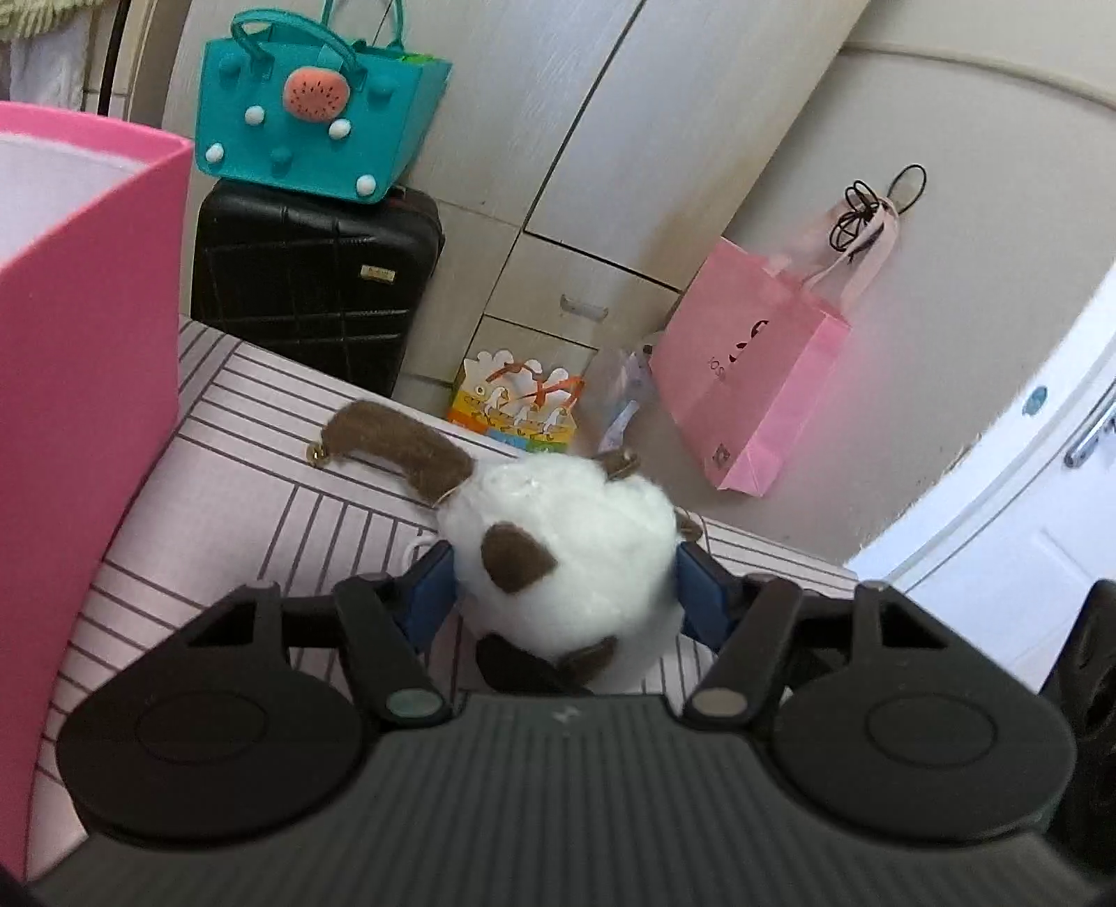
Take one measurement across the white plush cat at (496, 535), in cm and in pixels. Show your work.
Real size ≈ 5.1 cm
Opposite edges: (461, 611), (535, 454)
Apparent size = √((535 − 461)² + (611 − 454)²) = 174 px
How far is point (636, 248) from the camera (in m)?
0.921
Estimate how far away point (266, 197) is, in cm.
55.2
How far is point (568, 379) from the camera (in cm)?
101.0
